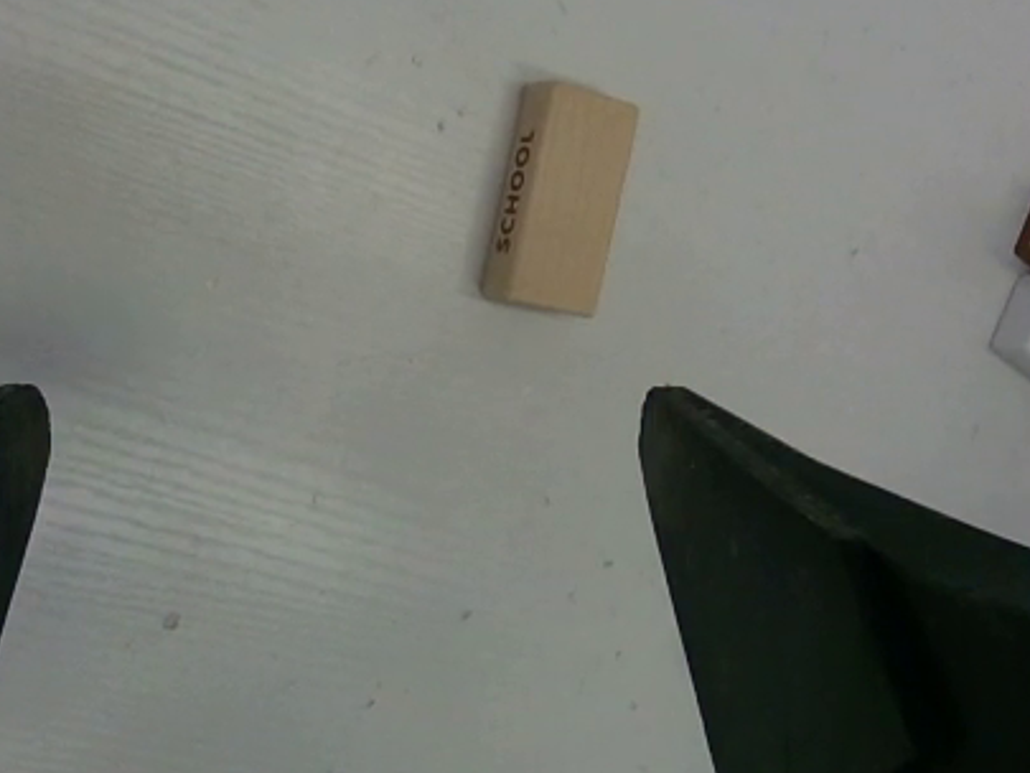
[request] The brown block at pixel x=570, y=143 — real length? (in centimeters) Tell me briefly.
[reply] Best guess, 5.9 centimetres.
[request] How wide is the brown block at pixel x=570, y=143, so I know how far to open the claw? (in centimeters) Tell me briefly.
[reply] roughly 3.2 centimetres
[request] distance from camera to the brown block at pixel x=570, y=143? (in centimeters) Tell me briefly.
[reply] Depth: 26.2 centimetres.
